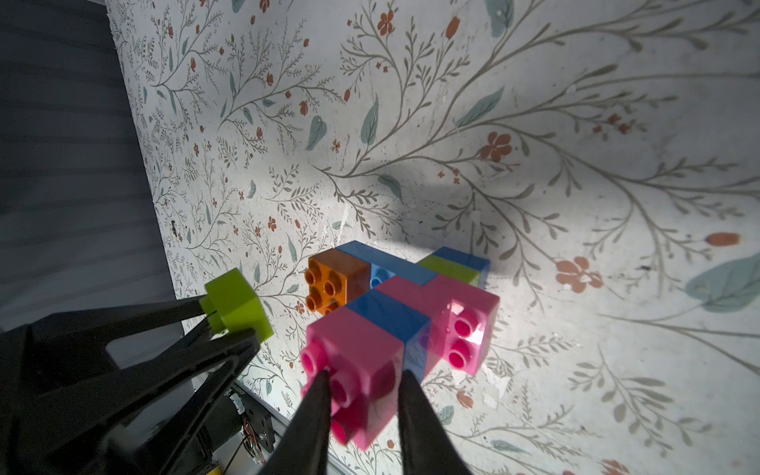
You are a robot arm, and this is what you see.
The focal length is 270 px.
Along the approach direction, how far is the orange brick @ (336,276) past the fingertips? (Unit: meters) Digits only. 0.054
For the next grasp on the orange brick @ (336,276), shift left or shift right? left
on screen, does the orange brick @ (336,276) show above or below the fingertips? above
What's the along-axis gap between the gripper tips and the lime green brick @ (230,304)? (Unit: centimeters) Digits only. 4.4
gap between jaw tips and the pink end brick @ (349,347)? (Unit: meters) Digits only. 0.017
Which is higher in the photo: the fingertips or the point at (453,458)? the fingertips
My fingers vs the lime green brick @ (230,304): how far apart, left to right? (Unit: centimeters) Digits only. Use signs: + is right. -7.2
